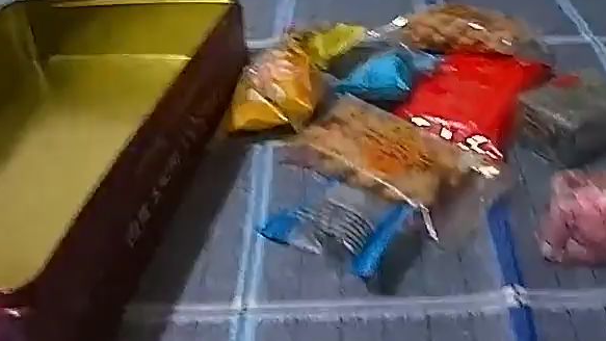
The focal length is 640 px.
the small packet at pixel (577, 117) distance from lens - 28.9 cm
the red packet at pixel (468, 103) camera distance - 31.7 cm
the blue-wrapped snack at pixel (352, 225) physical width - 3.3 cm
